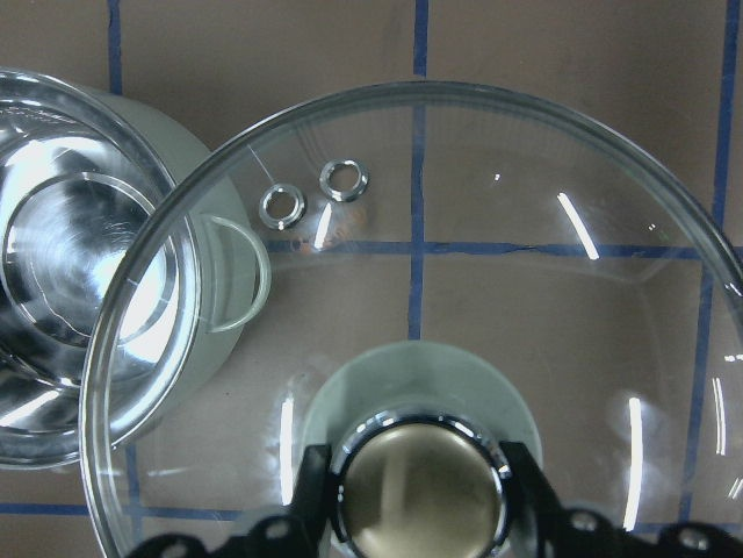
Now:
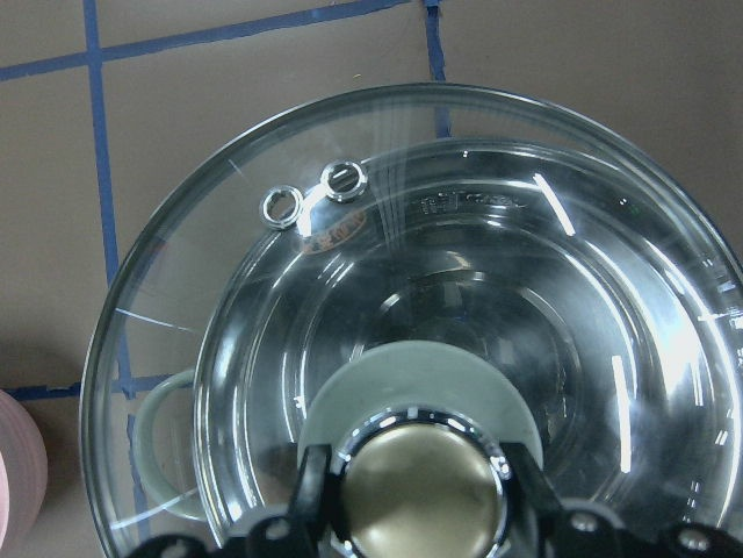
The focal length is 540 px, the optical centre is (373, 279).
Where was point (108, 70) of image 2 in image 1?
out of view
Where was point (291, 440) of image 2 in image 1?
out of view
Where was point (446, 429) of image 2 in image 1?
moved
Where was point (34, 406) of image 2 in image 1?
out of view
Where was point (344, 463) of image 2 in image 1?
moved
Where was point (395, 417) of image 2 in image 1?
moved
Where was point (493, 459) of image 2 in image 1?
moved
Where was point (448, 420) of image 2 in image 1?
moved
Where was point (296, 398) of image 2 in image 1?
out of view
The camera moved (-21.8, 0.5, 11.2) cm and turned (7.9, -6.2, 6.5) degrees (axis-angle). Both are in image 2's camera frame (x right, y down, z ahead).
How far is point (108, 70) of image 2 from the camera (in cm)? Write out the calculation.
Match in image 1: out of view, so can't triangulate
Depth by eye ≈ 38.8 cm
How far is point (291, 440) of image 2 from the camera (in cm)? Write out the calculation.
Match in image 1: out of view, so can't triangulate
Depth by eye ≈ 25.0 cm
